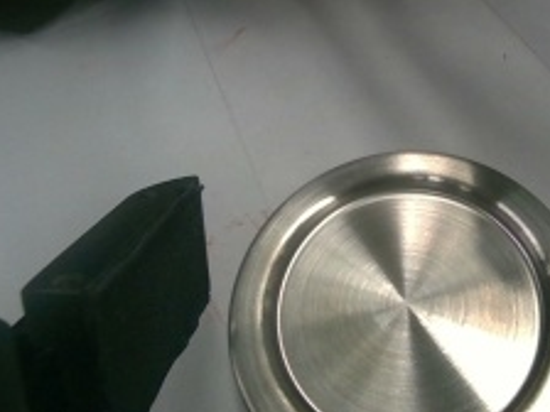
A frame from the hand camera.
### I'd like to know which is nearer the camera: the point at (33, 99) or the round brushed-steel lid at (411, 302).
The round brushed-steel lid at (411, 302).

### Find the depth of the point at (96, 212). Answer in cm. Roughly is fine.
16cm.

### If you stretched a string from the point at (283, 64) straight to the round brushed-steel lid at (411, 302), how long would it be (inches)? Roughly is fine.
4in.

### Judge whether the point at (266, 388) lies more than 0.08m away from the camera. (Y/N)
Y.

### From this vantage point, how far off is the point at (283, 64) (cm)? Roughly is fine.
17cm.

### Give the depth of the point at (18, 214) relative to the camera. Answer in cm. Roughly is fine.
17cm.

